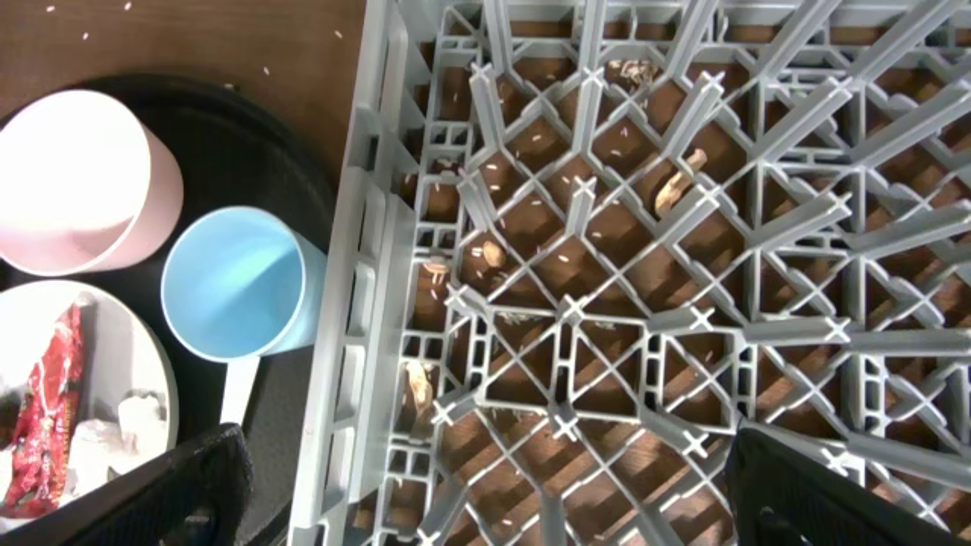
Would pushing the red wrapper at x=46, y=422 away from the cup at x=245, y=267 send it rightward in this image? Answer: No
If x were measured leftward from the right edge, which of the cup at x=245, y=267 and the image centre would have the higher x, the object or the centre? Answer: The object
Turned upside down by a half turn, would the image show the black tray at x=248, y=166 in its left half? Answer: No
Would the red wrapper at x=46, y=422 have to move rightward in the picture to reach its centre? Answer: Yes
